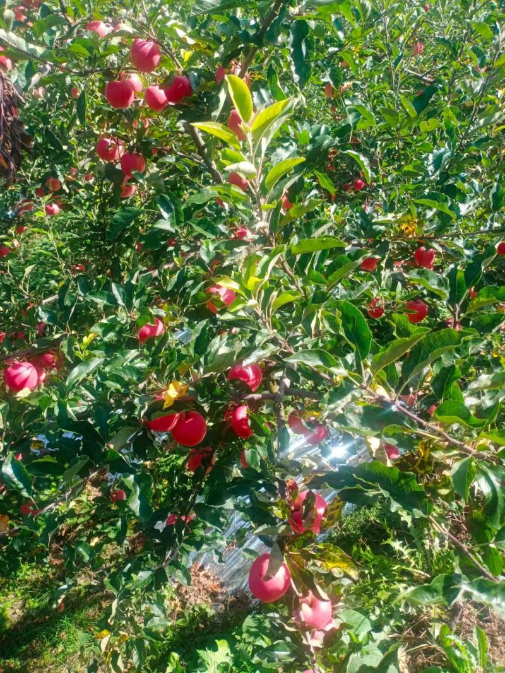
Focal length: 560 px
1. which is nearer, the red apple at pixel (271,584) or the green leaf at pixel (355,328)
Looks like the green leaf.
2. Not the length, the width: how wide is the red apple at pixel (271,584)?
Looks like 80 millimetres.
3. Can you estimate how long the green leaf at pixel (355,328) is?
I'd guess 86 millimetres.
